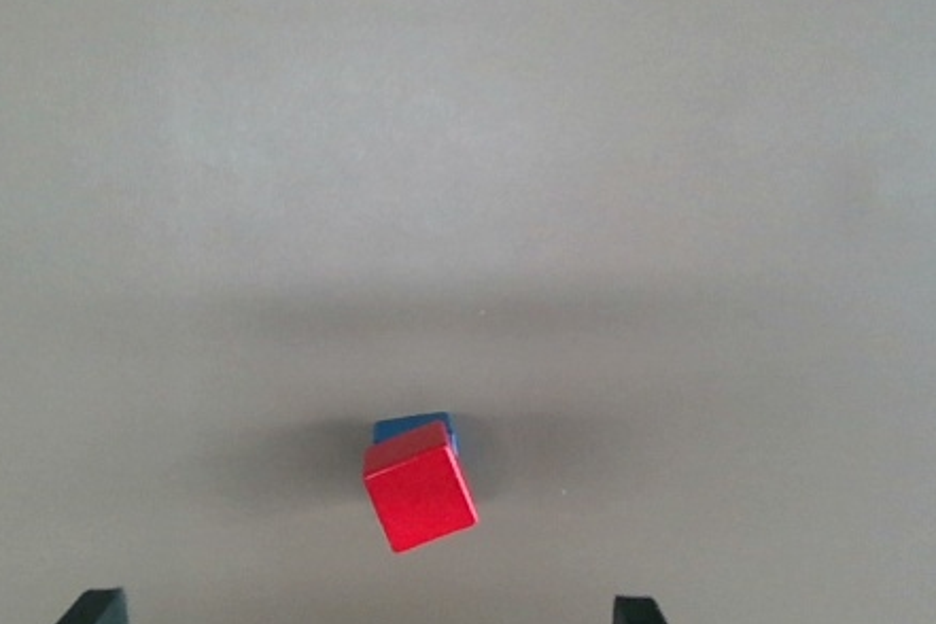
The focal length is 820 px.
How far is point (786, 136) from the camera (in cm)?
52.3
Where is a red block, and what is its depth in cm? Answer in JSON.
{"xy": [414, 478], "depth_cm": 44.2}
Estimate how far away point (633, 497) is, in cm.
55.1
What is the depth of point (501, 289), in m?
0.527
